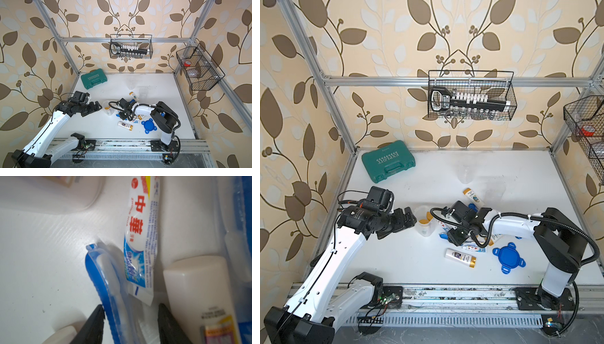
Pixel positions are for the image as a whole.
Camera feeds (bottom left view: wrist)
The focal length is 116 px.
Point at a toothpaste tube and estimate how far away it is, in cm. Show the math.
Position in the image: (142, 219)
Opposite edges: (126, 223), (157, 224)
Apparent size = sqrt((157 - 126)**2 + (224 - 223)**2) = 31 px
Real size ~ 2.3 cm
Distance from the camera = focal length * real size / apparent size = 116 * 2.3 / 31 = 8.6 cm
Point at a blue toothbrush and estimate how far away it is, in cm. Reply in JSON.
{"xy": [104, 272], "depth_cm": 8.0}
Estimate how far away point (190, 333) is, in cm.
7.2
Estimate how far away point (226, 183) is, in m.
0.082
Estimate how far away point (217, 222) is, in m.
0.086
